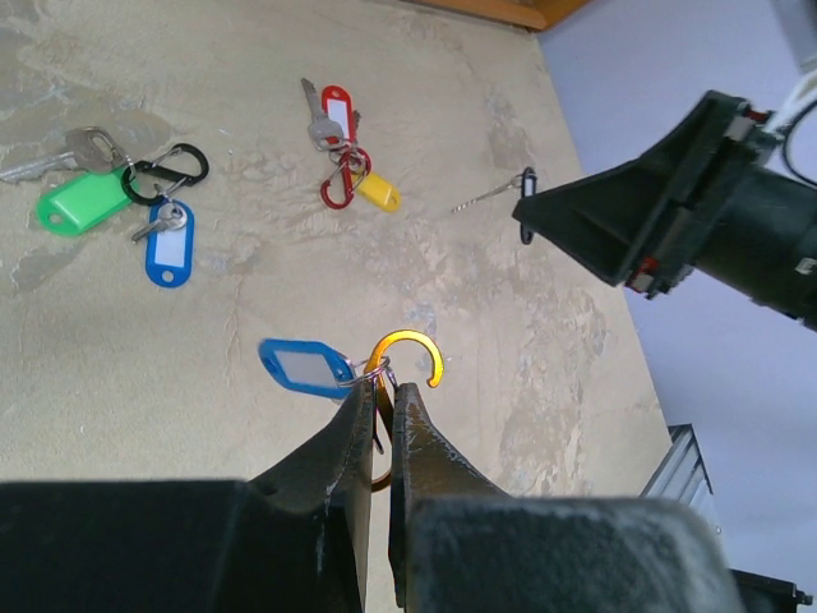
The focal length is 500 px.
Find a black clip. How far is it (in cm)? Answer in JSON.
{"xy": [180, 179], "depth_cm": 26.9}
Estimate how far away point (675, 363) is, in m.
0.647
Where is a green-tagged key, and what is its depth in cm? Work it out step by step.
Pixel: (92, 197)
Edge pixels: (43, 225), (120, 182)
Apparent span = √((120 - 43)² + (225 - 182)²) = 88 px
Physical span ≈ 4.0 cm
Distance from the camera = focal length × physical span / apparent span = 500 × 4.0 / 88 = 22.7 cm
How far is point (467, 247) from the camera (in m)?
0.432
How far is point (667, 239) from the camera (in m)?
0.245
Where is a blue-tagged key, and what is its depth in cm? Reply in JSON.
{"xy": [308, 367], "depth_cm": 16.7}
